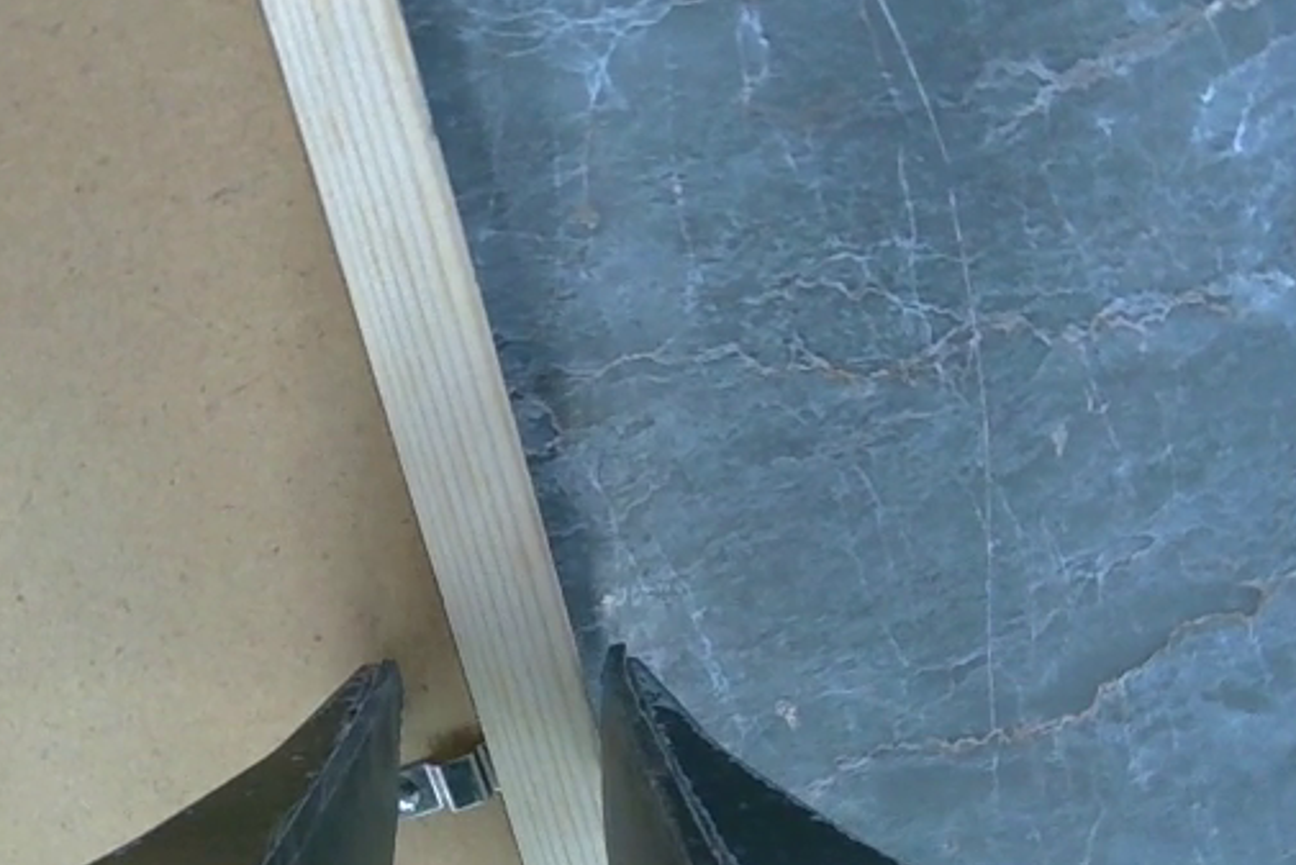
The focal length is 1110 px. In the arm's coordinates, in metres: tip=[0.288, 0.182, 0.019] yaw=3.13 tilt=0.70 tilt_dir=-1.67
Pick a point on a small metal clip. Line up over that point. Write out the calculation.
Small metal clip: pixel (442, 784)
Going straight down, the gripper lands at: (493, 671)
Gap right in the picture ~ -0.008 m
Gap up in the picture ~ -0.018 m
Picture right, in the arm's axes = (cos(yaw), sin(yaw)) = (cos(3.13), sin(3.13)) = (-1.000, 0.012)
Picture up, in the arm's axes = (-sin(yaw), cos(yaw)) = (-0.012, -1.000)
Move = gap right * picture right + gap up * picture up = -0.008 * (-1.000, 0.012) + (-0.018) * (-0.012, -1.000) = (0.008, 0.018) m
Goal = tip + move = (0.288, 0.182) + (0.008, 0.018) = (0.296, 0.200) m
Distance to move = sqrt(0.008**2 + 0.018**2) = 0.01970 m
Lined up already (within 0.02 m)? 0.01970 < 0.02, so yes
